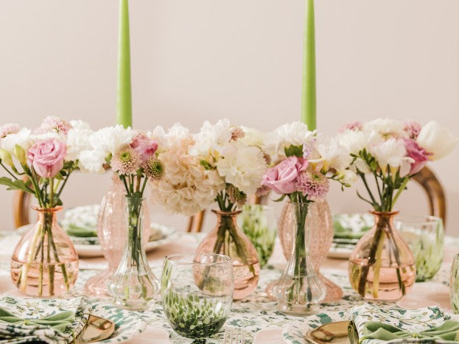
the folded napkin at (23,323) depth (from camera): 1.32 m.
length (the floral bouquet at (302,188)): 0.24 m.
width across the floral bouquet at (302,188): 0.11 m.
